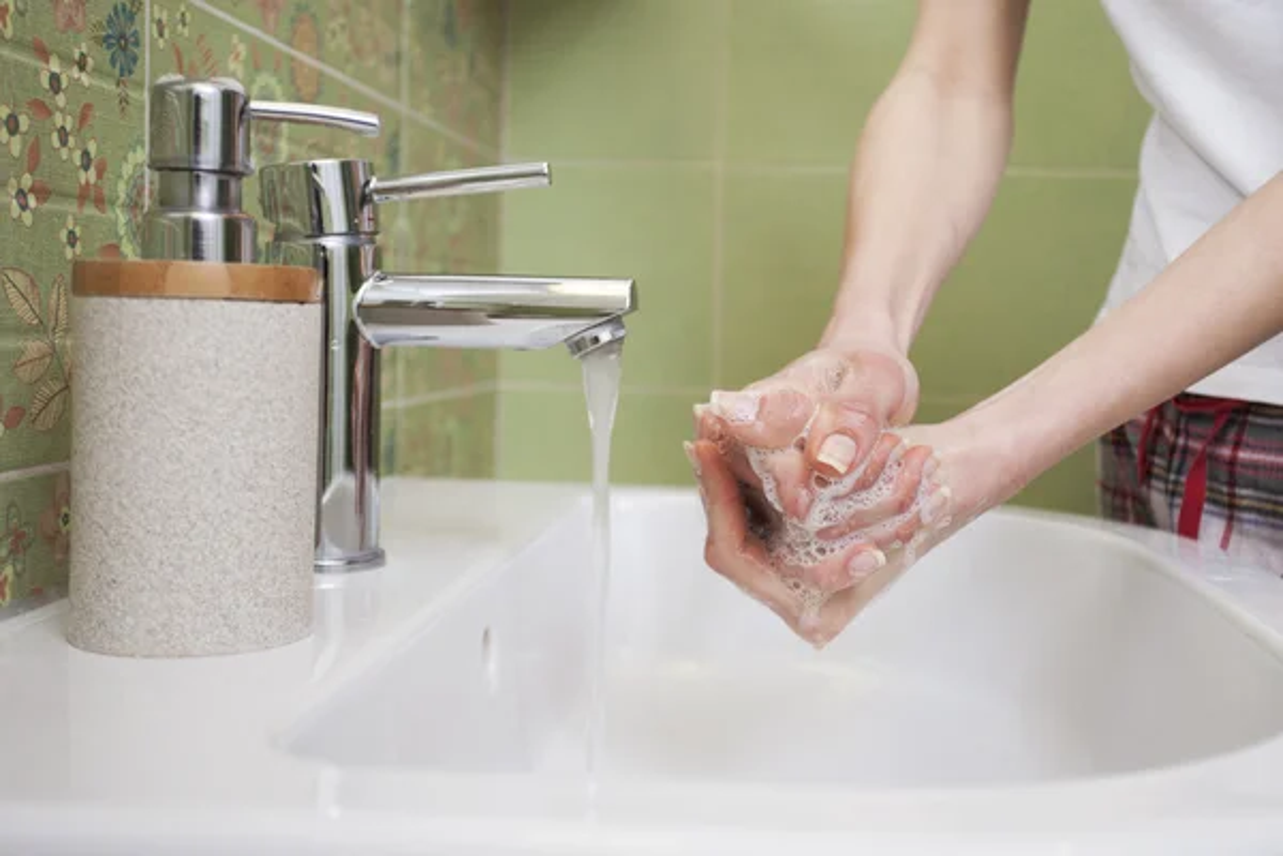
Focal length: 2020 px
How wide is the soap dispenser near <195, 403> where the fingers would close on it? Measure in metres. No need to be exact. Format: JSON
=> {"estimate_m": 0.07}
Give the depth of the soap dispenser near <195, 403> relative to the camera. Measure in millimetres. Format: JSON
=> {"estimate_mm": 591}
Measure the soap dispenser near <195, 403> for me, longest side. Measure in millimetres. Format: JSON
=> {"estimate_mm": 170}
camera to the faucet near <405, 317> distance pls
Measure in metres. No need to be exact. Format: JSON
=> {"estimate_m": 0.72}
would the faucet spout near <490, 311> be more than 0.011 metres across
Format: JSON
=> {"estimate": true}
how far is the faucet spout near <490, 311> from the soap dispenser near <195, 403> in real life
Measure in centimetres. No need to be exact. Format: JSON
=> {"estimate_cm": 14}
